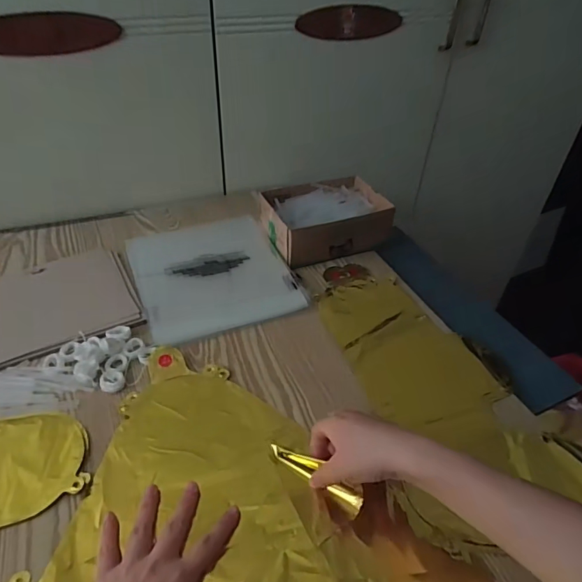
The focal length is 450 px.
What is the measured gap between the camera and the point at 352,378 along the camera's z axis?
0.519 m

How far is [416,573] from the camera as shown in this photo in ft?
1.233

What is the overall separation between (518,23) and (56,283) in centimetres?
133.9

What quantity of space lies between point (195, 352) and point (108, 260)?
242 mm

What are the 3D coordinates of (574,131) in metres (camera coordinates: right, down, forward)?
(0.754, -0.423, 1.188)

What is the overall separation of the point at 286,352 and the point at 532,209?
3.797 ft

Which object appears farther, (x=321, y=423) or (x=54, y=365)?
(x=54, y=365)

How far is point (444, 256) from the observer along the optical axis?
169.2 cm

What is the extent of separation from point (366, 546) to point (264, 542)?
0.295ft

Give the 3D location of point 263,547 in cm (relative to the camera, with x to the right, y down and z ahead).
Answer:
(-2.4, 22.3, 38.5)

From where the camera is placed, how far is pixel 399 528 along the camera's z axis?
0.404 m

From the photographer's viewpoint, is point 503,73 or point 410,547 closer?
point 410,547

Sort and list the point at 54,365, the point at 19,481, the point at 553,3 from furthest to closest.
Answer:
the point at 553,3
the point at 54,365
the point at 19,481

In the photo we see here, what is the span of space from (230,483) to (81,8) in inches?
63.48

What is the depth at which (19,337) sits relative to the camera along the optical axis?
0.567m

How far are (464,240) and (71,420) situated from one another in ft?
4.772

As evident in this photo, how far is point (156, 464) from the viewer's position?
1.438ft

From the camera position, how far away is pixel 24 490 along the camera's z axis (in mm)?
412

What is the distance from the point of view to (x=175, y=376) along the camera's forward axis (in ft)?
1.703

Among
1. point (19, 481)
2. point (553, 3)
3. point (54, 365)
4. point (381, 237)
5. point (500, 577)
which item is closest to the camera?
point (500, 577)

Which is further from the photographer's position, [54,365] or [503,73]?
[503,73]

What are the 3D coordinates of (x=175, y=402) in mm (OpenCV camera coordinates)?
(-127, 122, 487)

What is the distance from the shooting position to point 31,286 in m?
0.632
